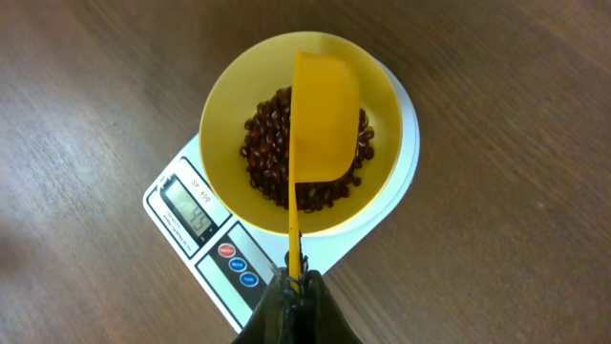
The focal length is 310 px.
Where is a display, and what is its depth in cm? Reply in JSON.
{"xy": [185, 204], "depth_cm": 25.8}
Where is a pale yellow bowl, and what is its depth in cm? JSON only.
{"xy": [260, 72], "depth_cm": 20.5}
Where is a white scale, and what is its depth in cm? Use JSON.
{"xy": [227, 252], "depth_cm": 24.5}
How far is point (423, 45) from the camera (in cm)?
25.4
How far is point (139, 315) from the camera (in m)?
0.274
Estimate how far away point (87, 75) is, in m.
0.320
